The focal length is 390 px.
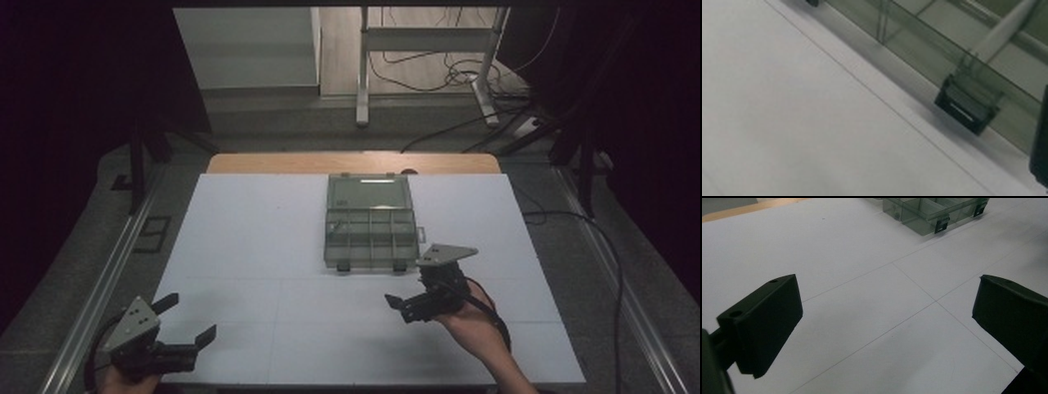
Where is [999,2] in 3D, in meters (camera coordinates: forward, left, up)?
(0.231, -0.070, 0.055)

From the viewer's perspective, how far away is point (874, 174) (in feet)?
0.625

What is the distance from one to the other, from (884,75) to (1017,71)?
0.233 feet

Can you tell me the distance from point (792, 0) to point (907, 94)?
0.308 feet

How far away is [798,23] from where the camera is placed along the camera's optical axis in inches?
8.99

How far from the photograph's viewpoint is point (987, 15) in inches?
9.43

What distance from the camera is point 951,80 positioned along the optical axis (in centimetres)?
18.4

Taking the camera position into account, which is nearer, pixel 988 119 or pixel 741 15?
pixel 988 119

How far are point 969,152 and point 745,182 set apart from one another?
0.363 feet

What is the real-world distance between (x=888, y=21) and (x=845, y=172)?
0.079 metres

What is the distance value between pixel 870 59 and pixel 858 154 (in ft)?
0.186

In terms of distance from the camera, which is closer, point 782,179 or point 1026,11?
point 782,179

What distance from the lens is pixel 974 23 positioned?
9.30 inches

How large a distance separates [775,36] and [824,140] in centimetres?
7.3

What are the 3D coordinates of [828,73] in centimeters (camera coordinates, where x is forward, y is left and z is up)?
(21.4, 2.7, 1.4)

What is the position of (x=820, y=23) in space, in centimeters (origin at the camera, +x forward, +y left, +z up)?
(22.9, 3.3, 4.5)

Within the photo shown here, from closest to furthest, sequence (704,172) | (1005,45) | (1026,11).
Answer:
(704,172), (1026,11), (1005,45)

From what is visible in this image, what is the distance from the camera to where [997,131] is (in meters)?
0.199

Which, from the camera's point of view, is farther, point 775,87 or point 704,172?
point 775,87

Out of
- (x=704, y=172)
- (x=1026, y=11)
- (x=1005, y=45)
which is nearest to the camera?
(x=704, y=172)

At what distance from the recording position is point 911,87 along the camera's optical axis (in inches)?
8.42

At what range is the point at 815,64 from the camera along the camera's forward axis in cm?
21.6

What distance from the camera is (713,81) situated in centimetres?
20.6
